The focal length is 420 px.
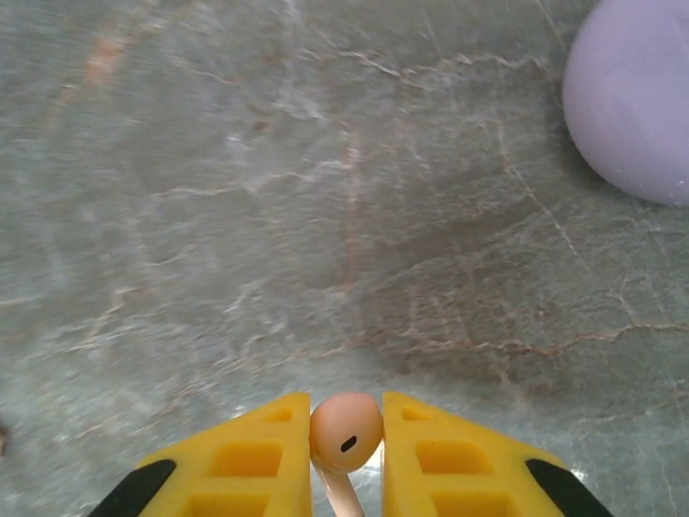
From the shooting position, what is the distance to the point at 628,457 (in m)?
0.101

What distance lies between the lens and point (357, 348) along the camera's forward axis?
0.116m

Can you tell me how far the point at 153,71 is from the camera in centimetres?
12.4

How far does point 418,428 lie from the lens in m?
0.073

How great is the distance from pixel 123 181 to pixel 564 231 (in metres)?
0.127

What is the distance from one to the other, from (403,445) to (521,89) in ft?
0.270

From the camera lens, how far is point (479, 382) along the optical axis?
0.356 feet

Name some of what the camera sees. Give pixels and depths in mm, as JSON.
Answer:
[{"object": "single pink earbud", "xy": [346, 431], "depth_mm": 84}]

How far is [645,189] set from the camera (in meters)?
0.082

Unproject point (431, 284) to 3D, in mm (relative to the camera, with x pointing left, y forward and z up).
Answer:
(-21, 109, -8)

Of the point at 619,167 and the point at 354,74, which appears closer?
the point at 619,167

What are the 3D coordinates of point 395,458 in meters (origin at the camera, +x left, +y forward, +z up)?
(-0.007, 0.064, -0.031)

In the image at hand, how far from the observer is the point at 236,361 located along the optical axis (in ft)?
0.416

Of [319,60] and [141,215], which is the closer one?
[319,60]

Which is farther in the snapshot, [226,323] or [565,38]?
[226,323]

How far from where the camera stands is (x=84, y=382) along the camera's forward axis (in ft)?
0.473

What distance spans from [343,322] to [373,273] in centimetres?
1.6

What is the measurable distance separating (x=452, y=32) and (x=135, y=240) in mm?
109
